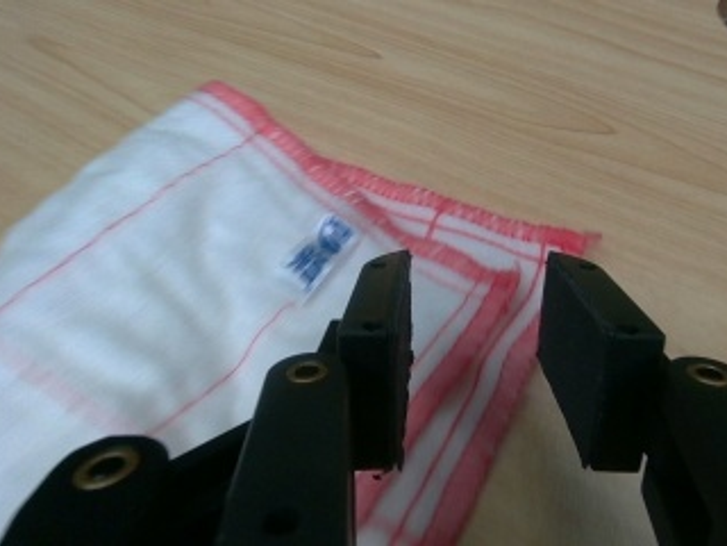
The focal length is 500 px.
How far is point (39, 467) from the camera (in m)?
0.12
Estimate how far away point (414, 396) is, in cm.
12.9
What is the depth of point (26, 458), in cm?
12.2
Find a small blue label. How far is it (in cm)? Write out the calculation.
Pixel: (321, 258)
Endpoints: (300, 276), (342, 221)
Size in pixels = sqrt((342 - 300)^2 + (276 - 221)^2) = 69 px
Real size ≈ 2.2 cm
Depth = focal length * real size / size in pixels = 500 * 2.2 / 69 = 15.9 cm
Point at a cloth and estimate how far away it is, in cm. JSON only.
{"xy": [153, 283], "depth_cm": 14.8}
